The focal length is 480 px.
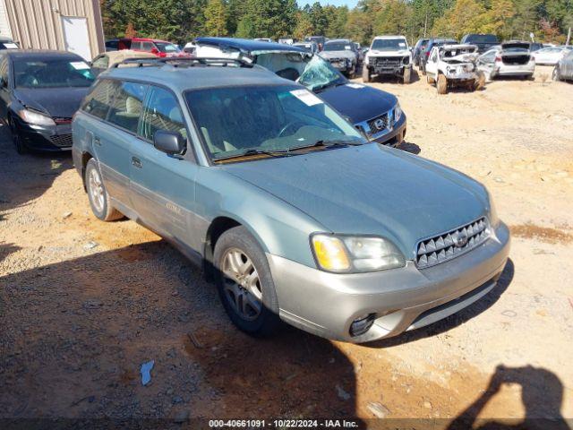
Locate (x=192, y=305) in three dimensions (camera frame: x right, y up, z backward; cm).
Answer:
(-72, -69, -370)

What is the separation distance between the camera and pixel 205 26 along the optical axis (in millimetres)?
61406

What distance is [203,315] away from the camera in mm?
3547

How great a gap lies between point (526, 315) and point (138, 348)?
9.07 feet

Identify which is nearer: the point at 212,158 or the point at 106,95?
the point at 212,158

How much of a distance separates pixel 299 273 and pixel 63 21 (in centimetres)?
2158

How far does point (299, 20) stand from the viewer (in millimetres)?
77062

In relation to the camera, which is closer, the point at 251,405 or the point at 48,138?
the point at 251,405

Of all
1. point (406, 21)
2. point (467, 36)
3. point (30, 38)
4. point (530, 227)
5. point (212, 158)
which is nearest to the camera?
point (212, 158)

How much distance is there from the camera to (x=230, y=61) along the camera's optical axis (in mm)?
4926

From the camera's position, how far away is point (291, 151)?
3650 mm

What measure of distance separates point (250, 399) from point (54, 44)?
70.4ft

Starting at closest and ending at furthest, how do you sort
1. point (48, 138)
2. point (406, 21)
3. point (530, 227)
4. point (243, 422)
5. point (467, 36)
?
point (243, 422) → point (530, 227) → point (48, 138) → point (467, 36) → point (406, 21)

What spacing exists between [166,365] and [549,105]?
47.8 ft

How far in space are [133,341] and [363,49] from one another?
36.9 m

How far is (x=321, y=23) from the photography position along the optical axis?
259 ft

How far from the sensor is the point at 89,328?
341 cm

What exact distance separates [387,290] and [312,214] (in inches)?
23.1

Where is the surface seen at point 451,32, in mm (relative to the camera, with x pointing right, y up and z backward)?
(20745, 22881, -60781)

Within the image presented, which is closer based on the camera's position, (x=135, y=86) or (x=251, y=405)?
(x=251, y=405)

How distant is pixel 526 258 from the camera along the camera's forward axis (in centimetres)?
443

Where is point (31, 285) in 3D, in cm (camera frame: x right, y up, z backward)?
(-211, -58, -401)

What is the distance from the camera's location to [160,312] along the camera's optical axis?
11.9 ft
